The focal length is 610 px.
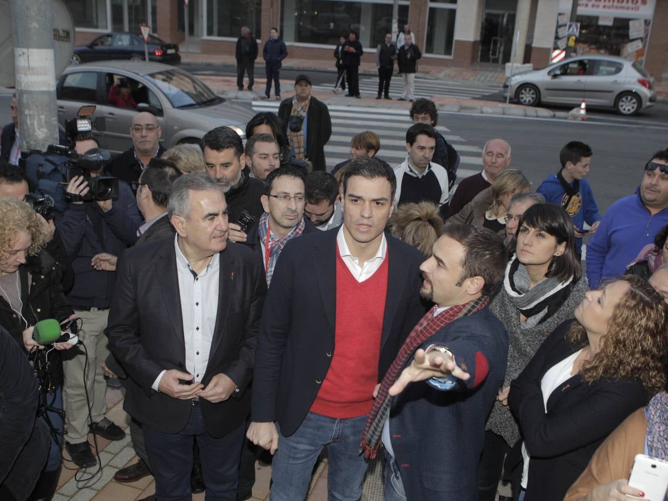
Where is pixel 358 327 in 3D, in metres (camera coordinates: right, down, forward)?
(0.13, 0.39, 3.13)

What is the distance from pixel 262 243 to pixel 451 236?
1733 mm

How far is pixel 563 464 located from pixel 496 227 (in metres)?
2.61

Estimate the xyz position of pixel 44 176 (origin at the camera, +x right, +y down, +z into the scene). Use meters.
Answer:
(-2.13, -0.54, 4.52)

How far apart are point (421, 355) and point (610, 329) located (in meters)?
1.08

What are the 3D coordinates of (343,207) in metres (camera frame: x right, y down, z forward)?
(0.05, -0.23, 3.21)

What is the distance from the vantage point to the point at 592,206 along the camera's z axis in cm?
620

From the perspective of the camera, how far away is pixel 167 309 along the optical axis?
3300 mm

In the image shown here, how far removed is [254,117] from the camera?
269 inches

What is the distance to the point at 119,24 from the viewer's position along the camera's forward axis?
3284cm

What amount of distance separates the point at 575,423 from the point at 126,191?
3651 millimetres

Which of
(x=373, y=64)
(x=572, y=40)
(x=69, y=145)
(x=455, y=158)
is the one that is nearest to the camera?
(x=69, y=145)

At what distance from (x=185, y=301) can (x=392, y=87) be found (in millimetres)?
21688

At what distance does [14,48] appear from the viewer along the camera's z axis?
461cm

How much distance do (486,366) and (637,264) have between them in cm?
260

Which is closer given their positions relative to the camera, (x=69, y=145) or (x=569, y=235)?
(x=569, y=235)

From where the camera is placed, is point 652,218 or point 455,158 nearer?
point 652,218

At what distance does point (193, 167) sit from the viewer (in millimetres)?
5138

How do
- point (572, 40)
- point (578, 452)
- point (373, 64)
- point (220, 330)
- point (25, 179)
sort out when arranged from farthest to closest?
point (373, 64), point (572, 40), point (25, 179), point (220, 330), point (578, 452)

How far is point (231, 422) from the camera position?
11.5 feet

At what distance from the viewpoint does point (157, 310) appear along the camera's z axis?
130 inches

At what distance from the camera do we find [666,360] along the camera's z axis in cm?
269

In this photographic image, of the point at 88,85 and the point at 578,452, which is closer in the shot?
the point at 578,452
